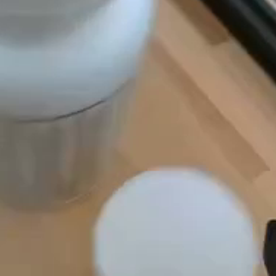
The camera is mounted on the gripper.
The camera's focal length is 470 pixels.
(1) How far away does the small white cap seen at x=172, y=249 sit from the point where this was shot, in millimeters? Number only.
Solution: 129
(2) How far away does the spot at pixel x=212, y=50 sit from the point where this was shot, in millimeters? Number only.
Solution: 288
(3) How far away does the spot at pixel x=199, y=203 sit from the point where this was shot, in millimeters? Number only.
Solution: 136
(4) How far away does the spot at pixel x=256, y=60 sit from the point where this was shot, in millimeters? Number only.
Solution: 289
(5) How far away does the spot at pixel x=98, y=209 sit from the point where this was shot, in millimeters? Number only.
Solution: 202
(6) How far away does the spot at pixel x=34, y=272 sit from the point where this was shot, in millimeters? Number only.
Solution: 188
